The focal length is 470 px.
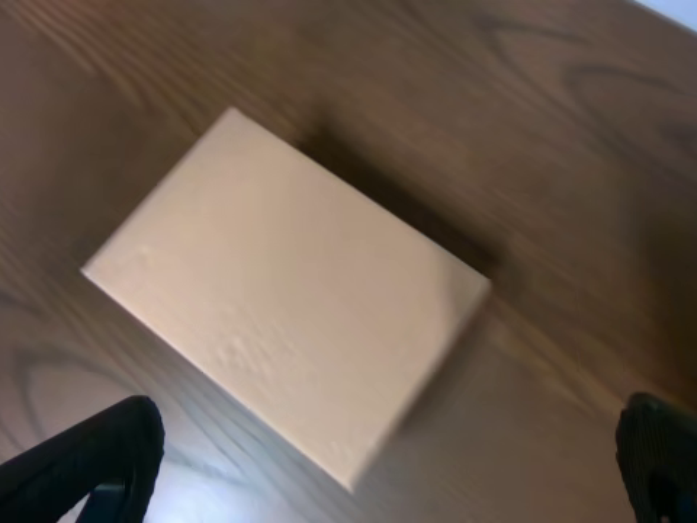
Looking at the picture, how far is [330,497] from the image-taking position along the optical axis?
13.09 inches

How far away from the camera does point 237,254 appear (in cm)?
27.6

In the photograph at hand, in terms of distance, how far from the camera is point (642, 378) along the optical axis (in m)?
0.330

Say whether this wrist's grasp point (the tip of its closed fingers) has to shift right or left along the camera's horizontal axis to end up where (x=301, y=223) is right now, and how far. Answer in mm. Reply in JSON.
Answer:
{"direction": "left", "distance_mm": 34}

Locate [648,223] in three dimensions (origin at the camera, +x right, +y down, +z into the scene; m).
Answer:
(0.242, -0.031, 0.359)

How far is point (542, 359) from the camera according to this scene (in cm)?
34.1

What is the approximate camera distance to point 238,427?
351mm

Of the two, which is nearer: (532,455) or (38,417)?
(532,455)

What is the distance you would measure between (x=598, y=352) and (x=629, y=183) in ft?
0.469

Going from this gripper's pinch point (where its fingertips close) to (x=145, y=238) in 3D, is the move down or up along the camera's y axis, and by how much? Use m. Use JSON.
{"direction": "up", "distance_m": 0.048}

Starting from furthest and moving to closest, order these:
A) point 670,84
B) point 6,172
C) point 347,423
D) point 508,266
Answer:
1. point 6,172
2. point 670,84
3. point 508,266
4. point 347,423

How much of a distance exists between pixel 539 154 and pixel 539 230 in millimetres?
67

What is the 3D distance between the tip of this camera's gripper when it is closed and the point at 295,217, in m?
0.198

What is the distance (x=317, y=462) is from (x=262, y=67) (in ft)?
1.124

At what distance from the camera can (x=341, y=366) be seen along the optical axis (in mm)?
254

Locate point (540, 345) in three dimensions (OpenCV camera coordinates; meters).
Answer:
(0.145, 0.063, 0.344)

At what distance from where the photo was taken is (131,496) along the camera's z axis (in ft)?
0.299

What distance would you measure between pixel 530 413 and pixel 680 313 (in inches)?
5.51

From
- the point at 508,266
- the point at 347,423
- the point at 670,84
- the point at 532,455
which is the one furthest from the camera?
the point at 670,84

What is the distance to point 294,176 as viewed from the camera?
0.942ft

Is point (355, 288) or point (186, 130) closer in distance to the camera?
point (355, 288)

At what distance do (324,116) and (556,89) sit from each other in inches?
8.08

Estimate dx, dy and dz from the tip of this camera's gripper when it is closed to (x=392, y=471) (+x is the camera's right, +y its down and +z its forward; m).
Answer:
(0.025, 0.114, 0.238)

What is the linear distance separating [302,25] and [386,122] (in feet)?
0.427

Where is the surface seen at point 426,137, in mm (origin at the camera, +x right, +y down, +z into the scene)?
(67, -106, 398)

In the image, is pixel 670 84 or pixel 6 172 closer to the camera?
pixel 670 84

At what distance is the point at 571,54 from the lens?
40.6 centimetres
